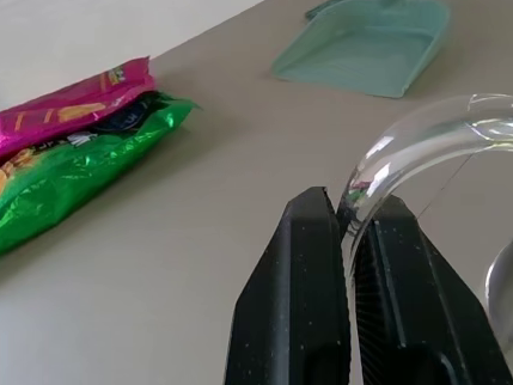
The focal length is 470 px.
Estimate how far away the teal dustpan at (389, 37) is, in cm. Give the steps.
Real size ≈ 14.7 cm
Endpoints: (306, 81), (447, 8)
Apparent size = √((447 - 306)² + (81 - 8)²) = 159 px
Distance = focal length · real size / apparent size = 470 · 14.7 / 159 = 43.5 cm
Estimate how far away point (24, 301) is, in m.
0.27
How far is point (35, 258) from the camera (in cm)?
29.8
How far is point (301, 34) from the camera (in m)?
0.49
